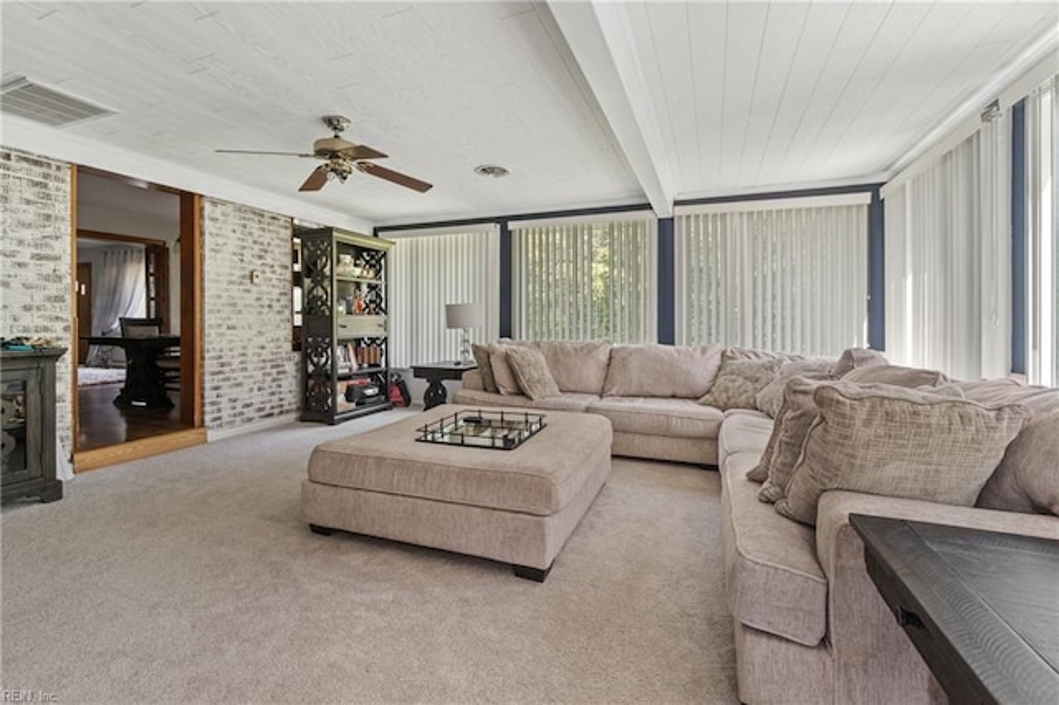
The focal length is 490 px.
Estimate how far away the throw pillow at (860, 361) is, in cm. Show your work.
Edge pixels: (831, 376), (887, 358)
Physical size: about 38.1 cm
Size in the image = sqrt((887 - 831)^2 + (376 - 358)^2) = 59 px
Depth = focal length * physical size / size in the image = 490 * 38.1 / 59 = 316.4 cm
